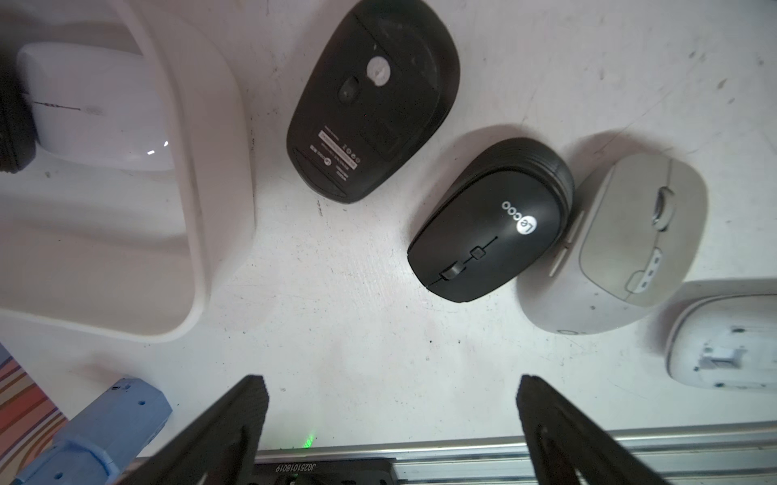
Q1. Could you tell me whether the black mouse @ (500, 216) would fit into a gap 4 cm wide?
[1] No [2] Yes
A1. [1]

